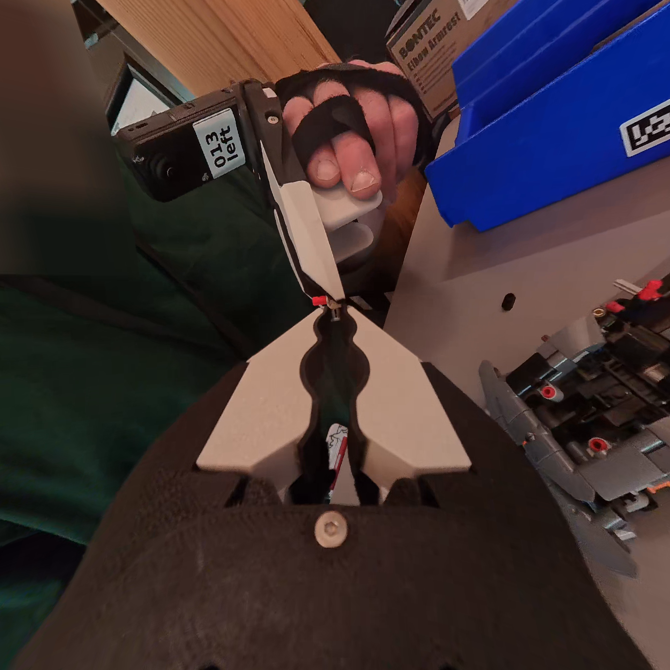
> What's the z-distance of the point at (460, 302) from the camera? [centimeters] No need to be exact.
Looks like 28cm.
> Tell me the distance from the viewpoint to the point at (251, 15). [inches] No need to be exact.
I'd estimate 17in.
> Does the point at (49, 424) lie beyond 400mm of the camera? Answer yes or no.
no
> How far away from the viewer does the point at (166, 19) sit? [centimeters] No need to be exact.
That's 43cm.
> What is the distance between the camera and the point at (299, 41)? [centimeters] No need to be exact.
Approximately 48cm.
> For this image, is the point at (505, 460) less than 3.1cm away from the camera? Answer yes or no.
no
